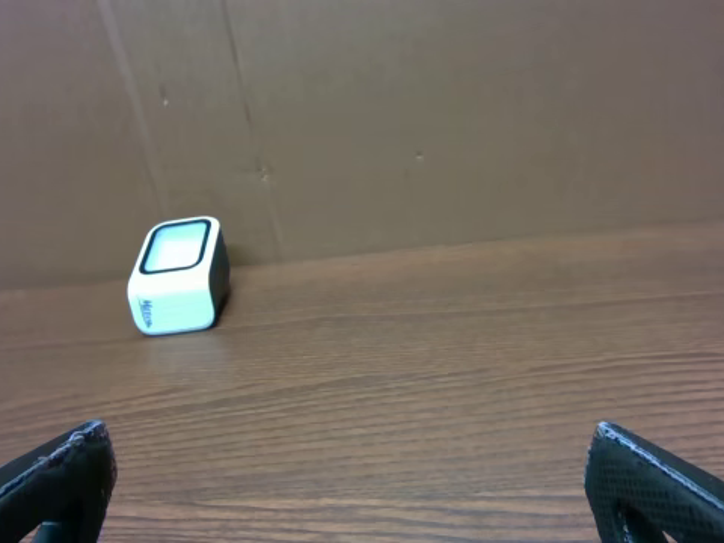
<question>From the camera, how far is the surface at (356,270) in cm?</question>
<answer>Roughly 60.3 centimetres.</answer>
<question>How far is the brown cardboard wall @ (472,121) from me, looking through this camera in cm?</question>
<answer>Roughly 56.2 centimetres.</answer>
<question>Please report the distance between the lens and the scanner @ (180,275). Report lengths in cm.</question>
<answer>Roughly 50.7 centimetres.</answer>
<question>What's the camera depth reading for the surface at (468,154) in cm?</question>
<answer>Roughly 57.9 centimetres.</answer>
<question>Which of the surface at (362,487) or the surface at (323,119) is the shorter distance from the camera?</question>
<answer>The surface at (362,487).</answer>
